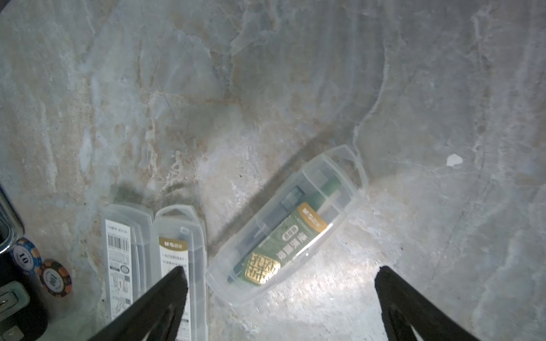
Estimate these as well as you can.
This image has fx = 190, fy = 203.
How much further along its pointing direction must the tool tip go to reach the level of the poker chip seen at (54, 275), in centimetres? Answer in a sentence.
The poker chip seen at (54, 275) lies ahead of the gripper tips, along the gripper axis, by 7.2 cm.
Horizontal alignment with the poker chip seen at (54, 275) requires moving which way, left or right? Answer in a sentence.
In this image, the poker chip seen at (54, 275) sits on the gripper's left.
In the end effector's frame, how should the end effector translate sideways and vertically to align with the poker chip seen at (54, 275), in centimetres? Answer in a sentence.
Aligning the claw with the poker chip seen at (54, 275) in the gripper frame takes 24.1 cm left and 10.0 cm down.
